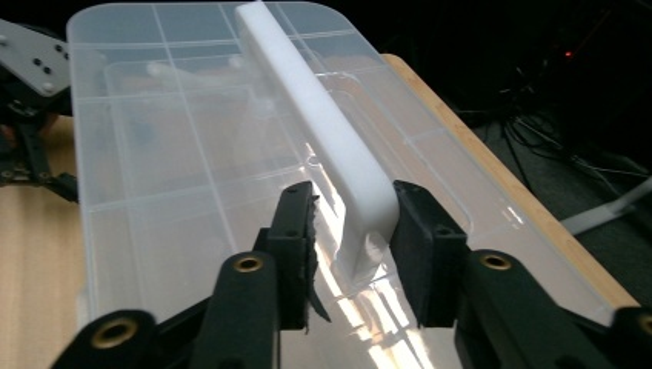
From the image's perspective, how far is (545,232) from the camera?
40.3cm

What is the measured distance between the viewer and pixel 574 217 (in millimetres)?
1337

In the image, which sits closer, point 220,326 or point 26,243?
point 220,326

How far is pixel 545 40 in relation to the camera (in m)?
1.400

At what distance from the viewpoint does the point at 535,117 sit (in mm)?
1777

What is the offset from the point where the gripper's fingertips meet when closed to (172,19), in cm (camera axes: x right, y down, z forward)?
(-11.9, -12.7, 12.9)

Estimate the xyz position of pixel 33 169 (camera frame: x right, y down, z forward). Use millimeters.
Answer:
(-235, -12, 267)

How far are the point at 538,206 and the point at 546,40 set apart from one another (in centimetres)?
134.5

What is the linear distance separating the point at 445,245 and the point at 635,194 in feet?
5.628

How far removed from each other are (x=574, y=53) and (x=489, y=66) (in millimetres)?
546

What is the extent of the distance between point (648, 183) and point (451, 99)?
83.2 cm

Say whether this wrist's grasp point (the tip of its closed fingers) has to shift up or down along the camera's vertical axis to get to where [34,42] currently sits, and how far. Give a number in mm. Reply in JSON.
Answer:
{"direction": "up", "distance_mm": 113}

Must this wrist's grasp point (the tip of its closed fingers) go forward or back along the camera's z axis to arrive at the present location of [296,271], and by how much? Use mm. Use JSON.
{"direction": "back", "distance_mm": 38}

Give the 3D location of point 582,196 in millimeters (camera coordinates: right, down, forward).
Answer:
(1125, 51, 1454)

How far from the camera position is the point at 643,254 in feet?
4.274

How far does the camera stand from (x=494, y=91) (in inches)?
58.60

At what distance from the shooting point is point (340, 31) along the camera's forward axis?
0.900ft

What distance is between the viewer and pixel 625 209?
137.1cm

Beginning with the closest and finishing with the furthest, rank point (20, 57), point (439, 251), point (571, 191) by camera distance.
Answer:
point (439, 251)
point (20, 57)
point (571, 191)

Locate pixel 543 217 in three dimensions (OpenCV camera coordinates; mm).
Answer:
(274, 42, 418)

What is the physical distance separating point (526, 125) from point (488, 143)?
334 millimetres

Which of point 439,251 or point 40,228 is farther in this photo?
point 40,228

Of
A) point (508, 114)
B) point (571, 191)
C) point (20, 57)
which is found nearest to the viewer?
point (20, 57)

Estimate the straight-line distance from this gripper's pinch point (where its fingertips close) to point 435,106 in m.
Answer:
0.461

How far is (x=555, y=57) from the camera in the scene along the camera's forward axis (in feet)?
5.298

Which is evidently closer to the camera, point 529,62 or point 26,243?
point 26,243

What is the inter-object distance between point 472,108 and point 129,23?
5.326 feet
